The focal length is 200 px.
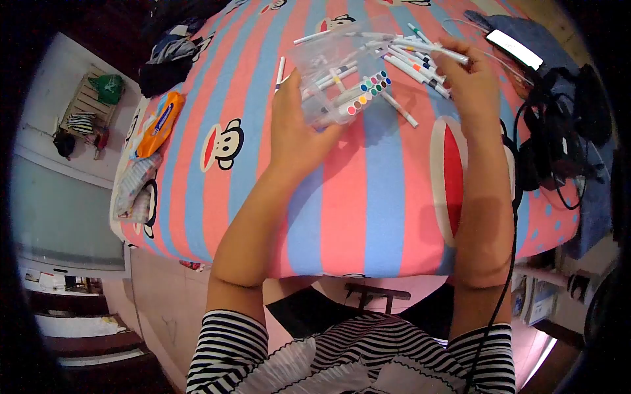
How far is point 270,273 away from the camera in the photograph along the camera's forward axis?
1.053ft

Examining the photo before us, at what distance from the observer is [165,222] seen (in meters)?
0.368

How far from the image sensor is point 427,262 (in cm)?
25.2

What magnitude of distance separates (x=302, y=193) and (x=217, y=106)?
290mm

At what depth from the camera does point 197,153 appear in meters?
0.363

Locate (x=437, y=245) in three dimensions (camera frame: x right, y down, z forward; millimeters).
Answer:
(170, 69, 244)

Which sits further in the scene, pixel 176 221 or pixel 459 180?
pixel 176 221

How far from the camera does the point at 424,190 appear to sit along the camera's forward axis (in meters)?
0.246

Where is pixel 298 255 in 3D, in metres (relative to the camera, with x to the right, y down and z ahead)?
(-0.028, 0.090, 0.298)

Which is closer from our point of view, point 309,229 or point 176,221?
point 309,229

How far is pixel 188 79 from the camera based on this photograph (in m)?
0.461

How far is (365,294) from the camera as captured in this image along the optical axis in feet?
2.518

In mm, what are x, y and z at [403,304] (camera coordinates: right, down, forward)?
(365, 458, 719)

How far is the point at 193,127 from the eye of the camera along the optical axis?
38.6 cm

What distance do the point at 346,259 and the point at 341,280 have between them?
67.7 cm

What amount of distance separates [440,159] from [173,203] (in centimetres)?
50.4

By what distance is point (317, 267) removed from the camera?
0.300 m

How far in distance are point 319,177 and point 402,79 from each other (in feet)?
0.734

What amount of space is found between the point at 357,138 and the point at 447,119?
150 mm

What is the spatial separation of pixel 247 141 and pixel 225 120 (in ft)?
0.288
